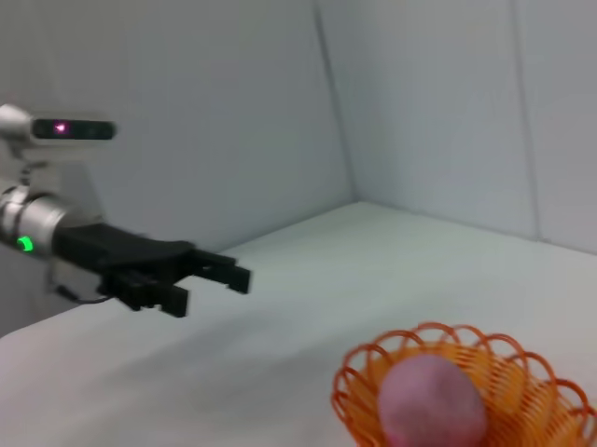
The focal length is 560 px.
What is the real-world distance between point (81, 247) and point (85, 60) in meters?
0.446

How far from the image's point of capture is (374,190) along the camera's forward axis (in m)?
0.915

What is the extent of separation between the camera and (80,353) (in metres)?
0.647

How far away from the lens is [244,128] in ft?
2.903

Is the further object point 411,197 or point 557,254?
point 411,197

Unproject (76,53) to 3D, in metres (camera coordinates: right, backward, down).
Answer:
(-0.308, -0.767, -0.231)

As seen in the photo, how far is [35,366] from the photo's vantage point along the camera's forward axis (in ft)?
2.110

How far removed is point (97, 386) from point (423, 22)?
543 mm

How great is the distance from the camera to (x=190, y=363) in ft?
1.819

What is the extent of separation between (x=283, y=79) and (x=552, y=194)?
0.468 meters

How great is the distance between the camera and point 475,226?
714mm

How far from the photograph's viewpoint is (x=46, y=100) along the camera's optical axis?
765 mm

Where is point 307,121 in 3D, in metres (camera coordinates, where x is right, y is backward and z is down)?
(0.004, -0.927, -0.170)

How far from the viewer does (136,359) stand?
0.591m

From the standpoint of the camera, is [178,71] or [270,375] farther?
[178,71]

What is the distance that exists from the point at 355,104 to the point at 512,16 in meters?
0.349

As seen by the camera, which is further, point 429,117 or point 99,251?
point 429,117
